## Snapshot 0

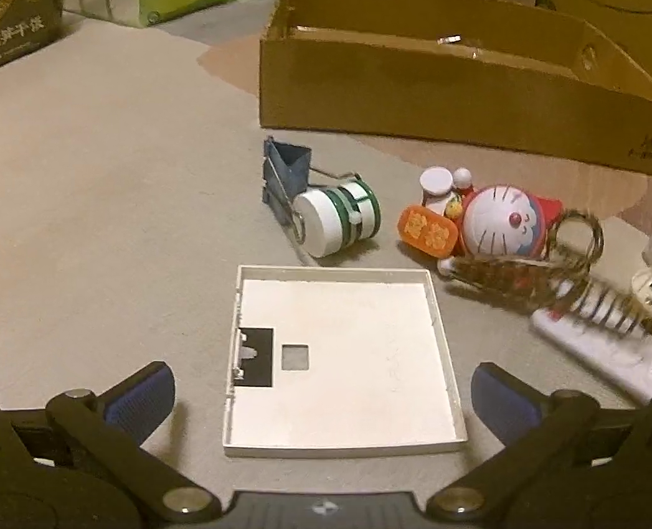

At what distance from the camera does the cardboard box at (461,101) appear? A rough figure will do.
Roughly 28 centimeters

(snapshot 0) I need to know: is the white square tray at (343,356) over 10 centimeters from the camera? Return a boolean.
True

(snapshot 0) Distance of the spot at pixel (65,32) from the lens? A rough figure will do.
Roughly 45 centimeters

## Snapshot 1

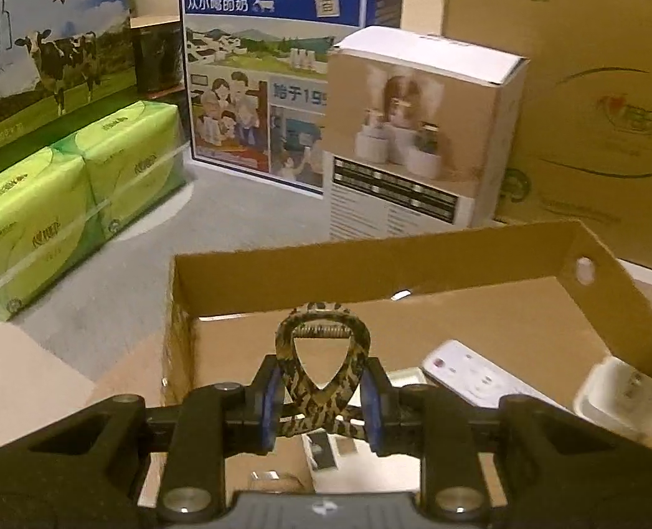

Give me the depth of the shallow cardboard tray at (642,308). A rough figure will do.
Roughly 29 centimeters

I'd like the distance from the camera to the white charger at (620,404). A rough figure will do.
Roughly 25 centimeters

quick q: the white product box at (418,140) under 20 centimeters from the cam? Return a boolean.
False

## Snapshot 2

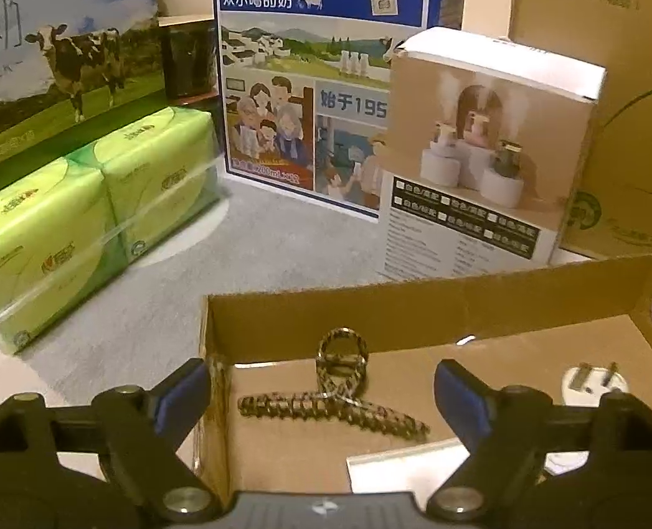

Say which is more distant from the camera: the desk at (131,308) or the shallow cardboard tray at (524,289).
The desk

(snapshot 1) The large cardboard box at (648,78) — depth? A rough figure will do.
Roughly 32 centimeters

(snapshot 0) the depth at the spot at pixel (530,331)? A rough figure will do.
Roughly 21 centimeters

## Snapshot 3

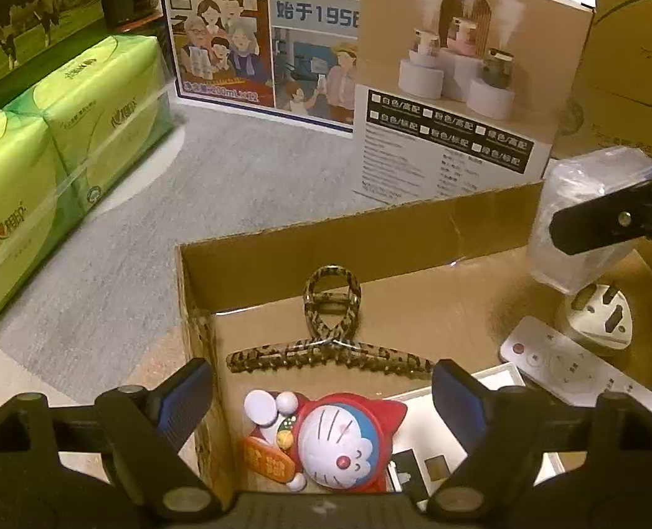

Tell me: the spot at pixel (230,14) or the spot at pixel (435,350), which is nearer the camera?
The spot at pixel (435,350)

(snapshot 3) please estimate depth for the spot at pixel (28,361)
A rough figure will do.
Roughly 25 centimeters

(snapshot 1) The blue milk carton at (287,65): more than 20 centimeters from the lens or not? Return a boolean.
True

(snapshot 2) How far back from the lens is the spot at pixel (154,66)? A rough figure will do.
Roughly 39 centimeters

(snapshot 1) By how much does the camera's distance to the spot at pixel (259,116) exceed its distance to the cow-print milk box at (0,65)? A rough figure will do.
Roughly 18 centimeters

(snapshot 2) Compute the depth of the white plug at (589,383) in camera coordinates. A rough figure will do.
Roughly 26 centimeters

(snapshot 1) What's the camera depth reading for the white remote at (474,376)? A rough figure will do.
Roughly 30 centimeters

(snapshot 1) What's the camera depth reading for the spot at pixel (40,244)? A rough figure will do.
Roughly 33 centimeters

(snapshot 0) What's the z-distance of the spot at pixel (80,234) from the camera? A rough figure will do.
Roughly 23 centimeters

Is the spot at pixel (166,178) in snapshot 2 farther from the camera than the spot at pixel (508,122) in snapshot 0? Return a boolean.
True

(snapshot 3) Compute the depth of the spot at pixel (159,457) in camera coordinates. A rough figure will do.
Roughly 7 centimeters

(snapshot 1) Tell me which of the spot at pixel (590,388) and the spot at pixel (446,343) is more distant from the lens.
The spot at pixel (446,343)

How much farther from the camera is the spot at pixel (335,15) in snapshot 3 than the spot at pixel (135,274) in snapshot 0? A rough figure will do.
11 centimeters

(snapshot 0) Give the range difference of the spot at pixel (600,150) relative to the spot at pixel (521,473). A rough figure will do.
Roughly 24 centimeters

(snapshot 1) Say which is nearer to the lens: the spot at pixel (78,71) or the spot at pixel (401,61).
The spot at pixel (401,61)

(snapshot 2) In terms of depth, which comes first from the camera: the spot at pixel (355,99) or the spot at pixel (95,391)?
The spot at pixel (95,391)

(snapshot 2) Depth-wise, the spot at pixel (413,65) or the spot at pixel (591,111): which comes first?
The spot at pixel (591,111)

